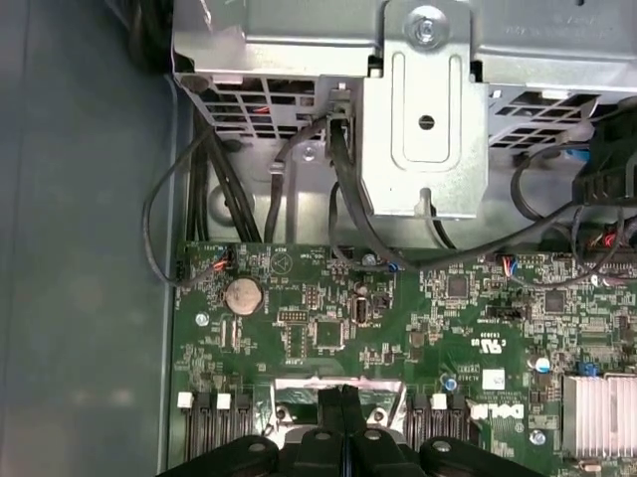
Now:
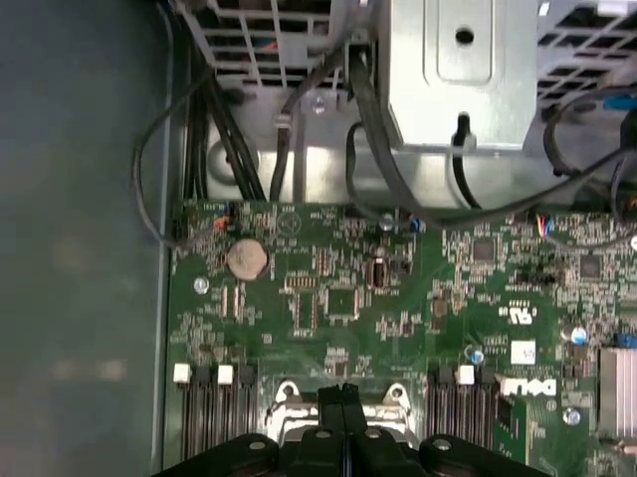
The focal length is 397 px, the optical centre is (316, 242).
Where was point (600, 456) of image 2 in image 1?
[564, 474]
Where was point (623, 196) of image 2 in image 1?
[585, 236]
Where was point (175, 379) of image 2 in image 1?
[179, 404]
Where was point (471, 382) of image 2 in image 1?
[444, 407]
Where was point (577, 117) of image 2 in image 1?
[545, 162]
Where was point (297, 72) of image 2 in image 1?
[288, 129]
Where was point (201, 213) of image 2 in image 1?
[202, 253]
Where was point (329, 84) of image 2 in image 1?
[318, 137]
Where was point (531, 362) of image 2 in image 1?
[501, 388]
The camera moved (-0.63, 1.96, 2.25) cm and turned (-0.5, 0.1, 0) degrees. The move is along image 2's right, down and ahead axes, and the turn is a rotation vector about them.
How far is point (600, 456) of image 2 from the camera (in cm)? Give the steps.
In image 1: (564, 474)
Lens distortion: small
With the camera's turn undone = (564, 474) rotated by (0.5, -0.1, 0) degrees = (562, 469)
Shift in x = 562 − 600 = -38 px
Pixels from centre = 562 − 316 = 246 px
Depth = (focal length × move right − pixels from centre × move ahead) ÷ shift = (397 × (-0.63) − 246 × 2.25) ÷ (-38) = (-250.11 − 553.5) ÷ (-38) = -803.61 ÷ (-38) = 21.1 cm
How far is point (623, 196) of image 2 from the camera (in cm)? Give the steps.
In image 1: (585, 236)
Lens distortion: small
With the camera's turn undone = (585, 236) rotated by (0.5, -0.1, 0) degrees = (584, 233)
Shift in x = 584 − 623 = -39 px
Pixels from centre = 584 − 316 = 268 px
Depth = (focal length × move right − pixels from centre × move ahead) ÷ shift = (397 × (-0.63) − 268 × 2.25) ÷ (-39) = (-250.11 − 603) ÷ (-39) = -853.11 ÷ (-39) = 21.9 cm
